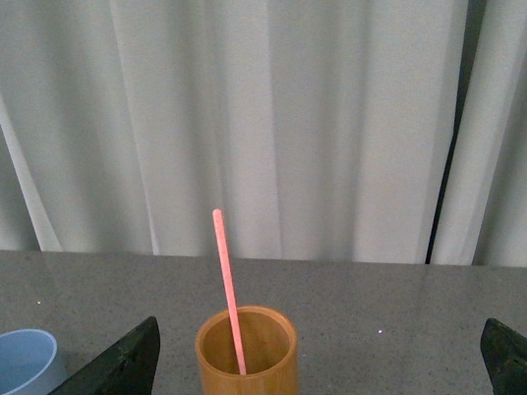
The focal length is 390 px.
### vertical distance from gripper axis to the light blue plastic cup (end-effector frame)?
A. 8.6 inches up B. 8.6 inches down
B.

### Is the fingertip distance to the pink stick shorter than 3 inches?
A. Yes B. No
B.

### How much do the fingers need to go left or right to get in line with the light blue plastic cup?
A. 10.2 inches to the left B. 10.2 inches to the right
A.

